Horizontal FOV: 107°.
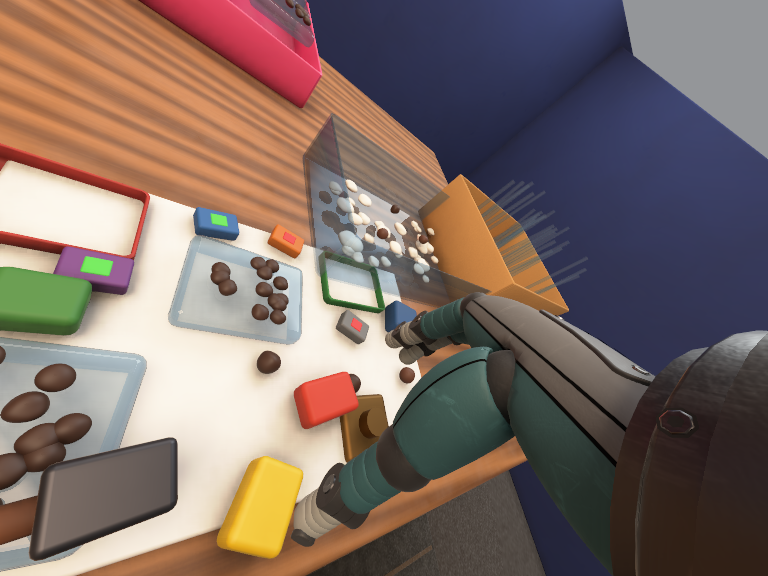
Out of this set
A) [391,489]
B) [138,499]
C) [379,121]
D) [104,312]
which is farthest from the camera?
[379,121]

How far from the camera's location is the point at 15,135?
32.8 cm

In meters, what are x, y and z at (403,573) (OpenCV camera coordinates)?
(0.074, 1.080, 1.084)

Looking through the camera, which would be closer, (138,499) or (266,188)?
(138,499)

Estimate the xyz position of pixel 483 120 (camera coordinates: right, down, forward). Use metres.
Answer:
(0.739, -1.243, 2.126)

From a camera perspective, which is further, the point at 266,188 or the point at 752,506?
the point at 266,188

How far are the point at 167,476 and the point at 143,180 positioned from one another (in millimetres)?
392

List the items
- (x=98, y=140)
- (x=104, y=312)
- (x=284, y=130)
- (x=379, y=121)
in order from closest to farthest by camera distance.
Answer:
1. (x=104, y=312)
2. (x=98, y=140)
3. (x=284, y=130)
4. (x=379, y=121)

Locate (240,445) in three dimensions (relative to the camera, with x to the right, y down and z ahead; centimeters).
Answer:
(-16.2, 17.7, 32.2)

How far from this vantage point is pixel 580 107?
1.975 meters

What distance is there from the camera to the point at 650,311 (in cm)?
151.3

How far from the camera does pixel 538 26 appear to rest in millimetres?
1677

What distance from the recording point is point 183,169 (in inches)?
17.97

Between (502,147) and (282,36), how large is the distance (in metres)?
1.949

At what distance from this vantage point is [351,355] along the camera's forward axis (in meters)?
0.493

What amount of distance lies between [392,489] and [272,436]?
0.322 m

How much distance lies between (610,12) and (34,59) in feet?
8.493

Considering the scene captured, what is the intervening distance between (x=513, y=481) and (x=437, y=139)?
7.964ft

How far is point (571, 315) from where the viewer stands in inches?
69.71

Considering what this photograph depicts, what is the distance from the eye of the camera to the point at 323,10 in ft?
4.686

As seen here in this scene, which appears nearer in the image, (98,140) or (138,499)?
(138,499)

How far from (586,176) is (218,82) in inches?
82.84

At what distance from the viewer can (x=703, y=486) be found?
2.9 cm
